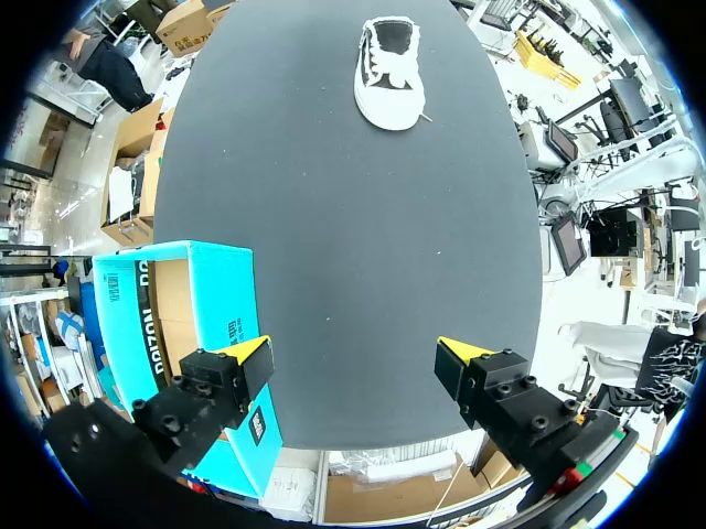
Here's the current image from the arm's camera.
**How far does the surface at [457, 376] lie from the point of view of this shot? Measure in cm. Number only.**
8.2

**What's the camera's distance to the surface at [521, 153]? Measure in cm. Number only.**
32.0

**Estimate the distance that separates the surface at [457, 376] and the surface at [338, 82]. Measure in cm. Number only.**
42.0

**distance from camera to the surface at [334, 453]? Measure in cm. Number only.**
31.5

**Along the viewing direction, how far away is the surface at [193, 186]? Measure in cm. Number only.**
30.5

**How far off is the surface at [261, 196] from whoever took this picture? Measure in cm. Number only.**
30.8

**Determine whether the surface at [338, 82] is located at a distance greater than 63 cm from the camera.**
no

